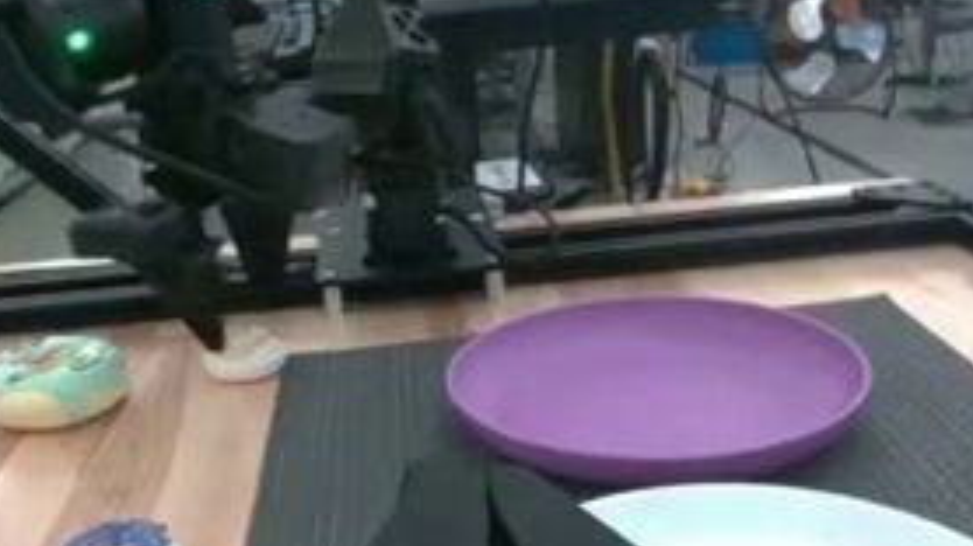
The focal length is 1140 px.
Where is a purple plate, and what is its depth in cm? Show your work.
Position in the image: (666, 390)
Endpoints: (449, 392), (866, 392)
Span in pixels = 866 − 449 = 417 px
Physical span ≈ 19.1 cm
Depth = focal length × physical span / span in pixels = 1140 × 19.1 / 417 = 52.2 cm
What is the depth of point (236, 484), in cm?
53.1
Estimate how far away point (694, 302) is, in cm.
61.4
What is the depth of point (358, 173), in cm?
75.6
